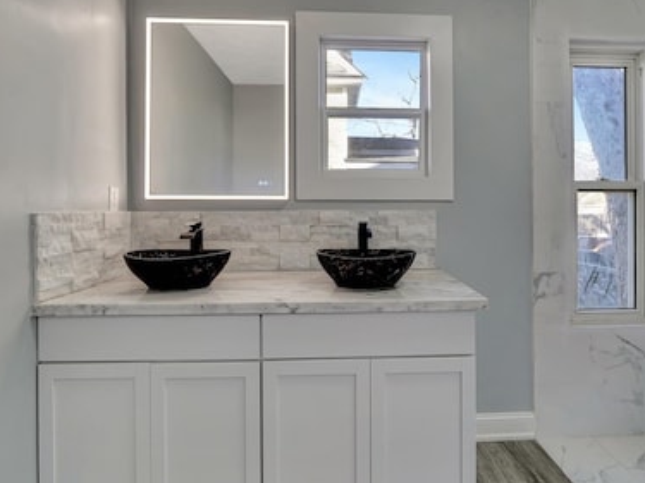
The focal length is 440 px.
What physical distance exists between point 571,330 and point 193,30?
2.51 meters

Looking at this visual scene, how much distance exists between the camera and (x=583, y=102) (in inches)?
91.5

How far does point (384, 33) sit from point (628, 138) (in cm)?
150

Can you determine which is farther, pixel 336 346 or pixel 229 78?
pixel 229 78

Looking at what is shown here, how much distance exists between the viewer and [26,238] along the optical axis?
5.02ft

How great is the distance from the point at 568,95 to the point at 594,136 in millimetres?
313

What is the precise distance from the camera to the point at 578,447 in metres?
2.24

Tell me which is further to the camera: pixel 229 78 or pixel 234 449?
pixel 229 78

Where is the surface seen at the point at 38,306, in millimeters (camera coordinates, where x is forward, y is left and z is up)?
(1583, 945, -211)

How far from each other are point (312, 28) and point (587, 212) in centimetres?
180

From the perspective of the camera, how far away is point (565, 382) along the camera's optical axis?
2.32 meters

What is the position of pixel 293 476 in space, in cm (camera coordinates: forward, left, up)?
(165, 9, -82)

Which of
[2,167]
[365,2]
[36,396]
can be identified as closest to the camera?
[2,167]

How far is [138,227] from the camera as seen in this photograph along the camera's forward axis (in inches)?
88.6

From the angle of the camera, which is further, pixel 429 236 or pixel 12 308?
pixel 429 236

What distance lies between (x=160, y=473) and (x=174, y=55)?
1.84 metres

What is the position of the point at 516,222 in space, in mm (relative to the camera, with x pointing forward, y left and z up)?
(2247, -1027, 104)

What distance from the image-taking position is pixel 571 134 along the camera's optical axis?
7.33ft

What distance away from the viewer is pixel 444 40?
2.17m

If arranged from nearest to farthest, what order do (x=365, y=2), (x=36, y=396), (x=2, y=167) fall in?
(x=2, y=167), (x=36, y=396), (x=365, y=2)

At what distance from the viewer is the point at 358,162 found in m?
2.27

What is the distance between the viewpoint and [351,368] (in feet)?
5.29

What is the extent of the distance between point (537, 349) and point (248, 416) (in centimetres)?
154
